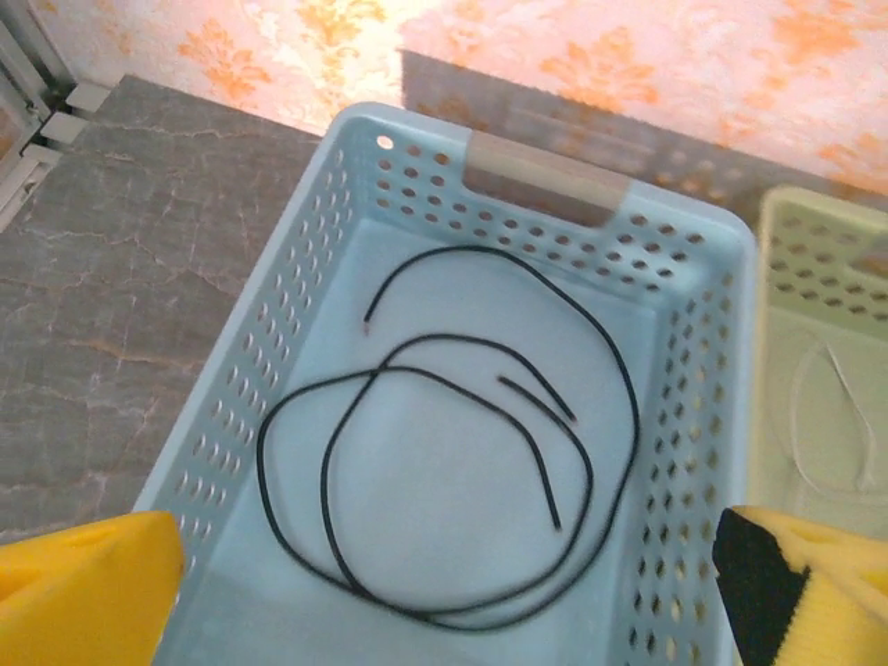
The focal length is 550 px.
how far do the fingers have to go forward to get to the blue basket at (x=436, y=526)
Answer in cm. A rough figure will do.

approx. 13 cm

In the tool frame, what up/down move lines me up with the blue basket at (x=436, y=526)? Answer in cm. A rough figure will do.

down by 13 cm

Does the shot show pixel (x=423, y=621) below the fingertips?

yes

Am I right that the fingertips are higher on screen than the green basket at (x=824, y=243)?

no

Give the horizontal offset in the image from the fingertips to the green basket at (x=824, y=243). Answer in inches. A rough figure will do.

right by 8 in

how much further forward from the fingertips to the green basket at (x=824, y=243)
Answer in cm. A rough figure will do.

approx. 21 cm

